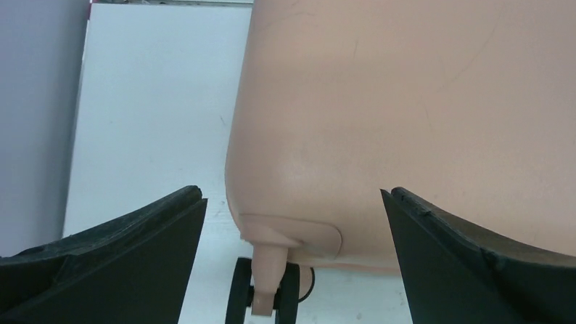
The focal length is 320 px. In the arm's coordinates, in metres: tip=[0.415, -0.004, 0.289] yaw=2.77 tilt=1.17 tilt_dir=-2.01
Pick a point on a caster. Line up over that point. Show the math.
Caster: at (287, 301)
Where the gripper would land: (285, 207)
Error right in the image ~ 0.006 m
Error up in the image ~ -0.061 m
Image right, in the arm's axes = (cos(yaw), sin(yaw)) = (cos(2.77), sin(2.77)) = (-0.932, 0.363)
Image up, in the arm's axes = (-sin(yaw), cos(yaw)) = (-0.363, -0.932)
Move = error right * image right + error up * image up = 0.006 * (-0.932, 0.363) + (-0.061) * (-0.363, -0.932) = (0.017, 0.059) m
Goal = tip + move = (0.415, -0.004) + (0.017, 0.059) = (0.432, 0.055) m
Length of the move = sqrt(0.017**2 + 0.059**2) = 0.061 m
Lined up before the move (within 0.02 m)? 0.061 >= 0.02, so no
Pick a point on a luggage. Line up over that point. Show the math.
Luggage: at (428, 85)
Where the gripper would land: (285, 207)
Error right in the image ~ 0.106 m
Error up in the image ~ 0.093 m
Image right, in the arm's axes = (cos(yaw), sin(yaw)) = (cos(2.77), sin(2.77)) = (-0.932, 0.363)
Image up, in the arm's axes = (-sin(yaw), cos(yaw)) = (-0.363, -0.932)
Move = error right * image right + error up * image up = 0.106 * (-0.932, 0.363) + 0.093 * (-0.363, -0.932) = (-0.133, -0.048) m
Goal = tip + move = (0.415, -0.004) + (-0.133, -0.048) = (0.282, -0.052) m
Length of the move = sqrt((-0.133)**2 + (-0.048)**2) = 0.141 m
Lined up before the move (within 0.02 m)? 0.141 >= 0.02, so no
